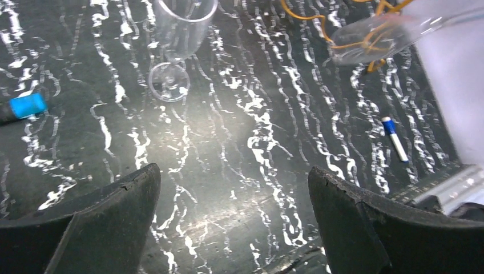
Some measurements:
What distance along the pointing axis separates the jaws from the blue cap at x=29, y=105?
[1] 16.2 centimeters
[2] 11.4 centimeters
[1] 16.2 centimeters

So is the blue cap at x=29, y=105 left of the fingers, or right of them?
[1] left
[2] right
[1] left

